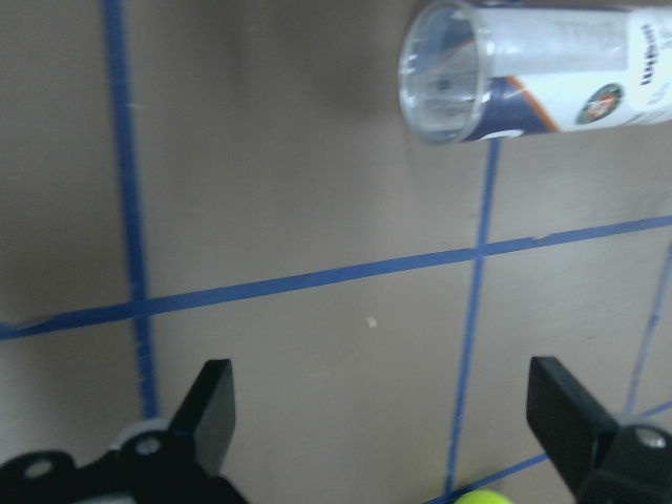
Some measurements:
[request] distance from camera to point <251, 130>, in millimetres? Roughly is fine.
[reply] Around 274mm
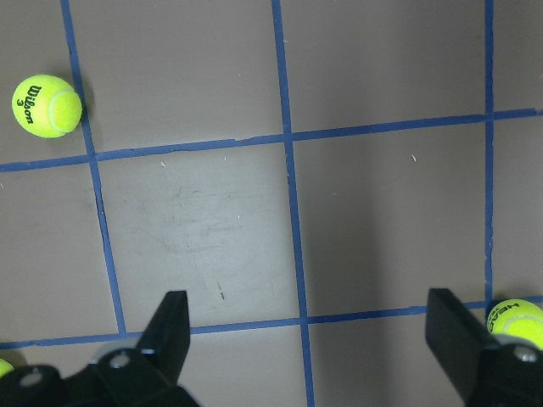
[request] distance from camera to point <22, 30>, in millimetres? Roughly is fine.
[reply] Around 452mm
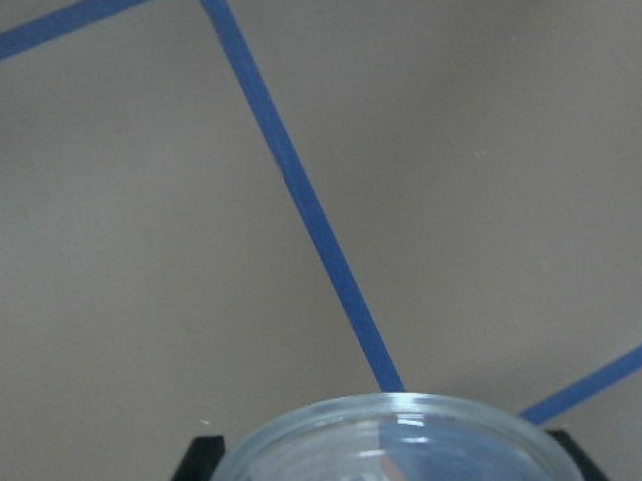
[request] distance from camera to point <240, 56>, in millimetres? Roughly is fine.
[reply] Around 275mm
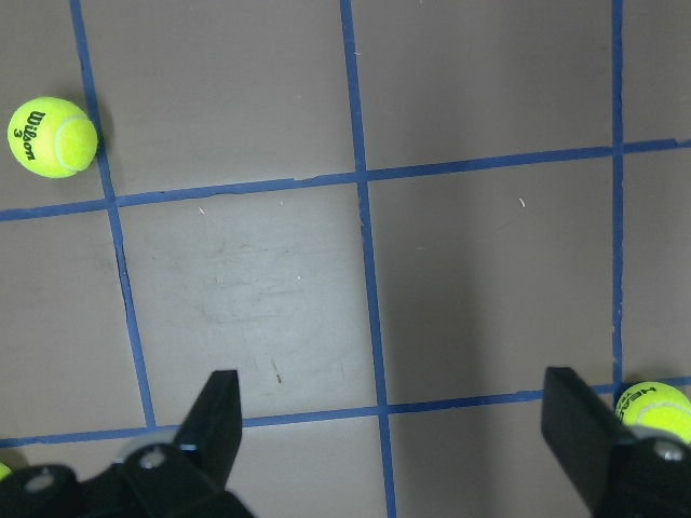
[request] distance from camera to point <549, 498>, in millimetres? Roughly is fine.
[reply] Around 537mm
